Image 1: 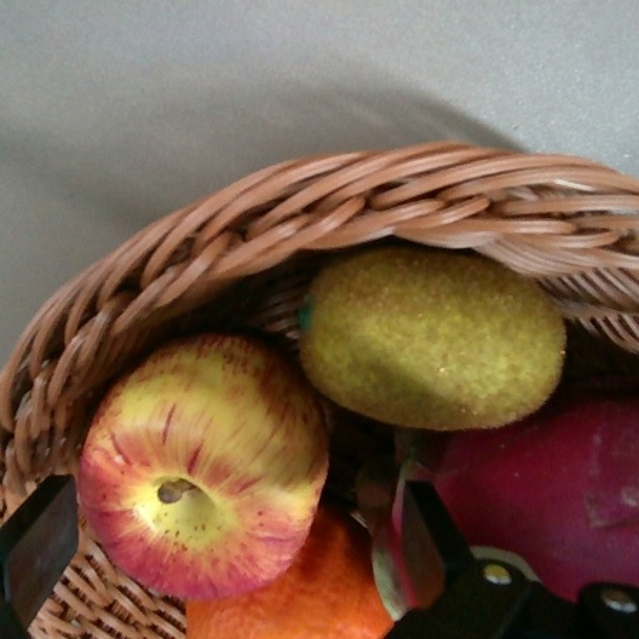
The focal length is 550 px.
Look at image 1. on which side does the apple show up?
left
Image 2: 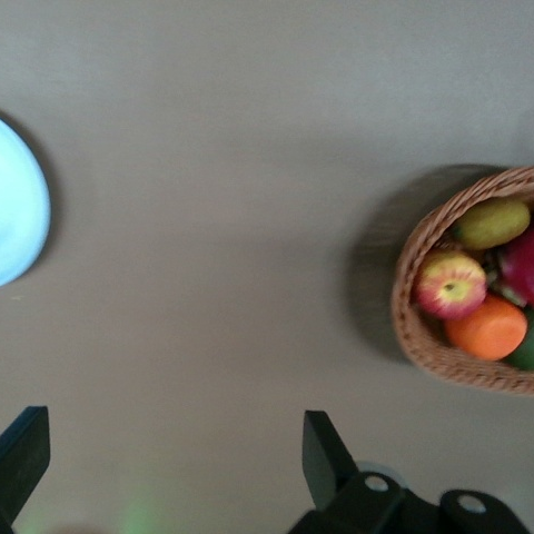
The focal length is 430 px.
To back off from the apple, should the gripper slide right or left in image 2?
left
